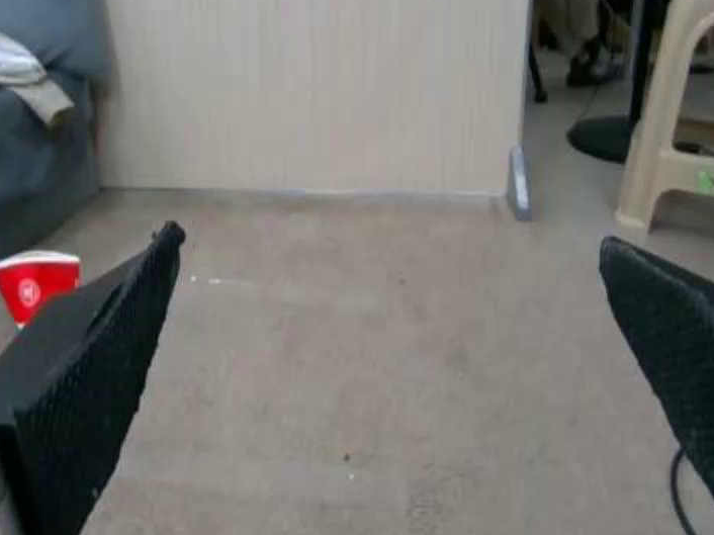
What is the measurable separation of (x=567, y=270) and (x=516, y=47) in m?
0.465

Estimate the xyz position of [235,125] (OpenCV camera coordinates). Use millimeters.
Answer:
(-336, -294, 1364)

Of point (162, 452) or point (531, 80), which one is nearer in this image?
point (162, 452)

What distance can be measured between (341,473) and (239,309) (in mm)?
394

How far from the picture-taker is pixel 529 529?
0.563 metres

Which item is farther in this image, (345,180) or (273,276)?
(345,180)

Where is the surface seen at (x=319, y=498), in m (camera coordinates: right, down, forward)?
(-0.046, 0.210, 0.603)

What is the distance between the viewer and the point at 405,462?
646 mm

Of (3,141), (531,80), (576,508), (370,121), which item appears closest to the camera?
(576,508)

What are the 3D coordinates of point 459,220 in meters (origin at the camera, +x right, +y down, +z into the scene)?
(0.257, -0.088, 1.239)

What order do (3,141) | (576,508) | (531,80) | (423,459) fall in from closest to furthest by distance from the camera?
(576,508)
(423,459)
(3,141)
(531,80)

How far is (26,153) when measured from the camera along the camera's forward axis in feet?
3.576

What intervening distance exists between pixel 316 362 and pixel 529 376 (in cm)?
33.8

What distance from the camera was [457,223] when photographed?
48.34 inches

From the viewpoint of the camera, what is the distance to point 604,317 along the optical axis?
89.5cm

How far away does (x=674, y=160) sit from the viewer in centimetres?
109.5

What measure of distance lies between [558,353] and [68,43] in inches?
48.65

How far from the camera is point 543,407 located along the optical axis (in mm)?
718

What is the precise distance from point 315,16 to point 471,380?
2.727 ft

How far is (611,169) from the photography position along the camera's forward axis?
1.522 metres

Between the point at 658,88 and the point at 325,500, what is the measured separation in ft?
3.363

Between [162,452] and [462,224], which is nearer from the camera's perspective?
[162,452]

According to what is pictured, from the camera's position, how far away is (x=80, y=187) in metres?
1.327
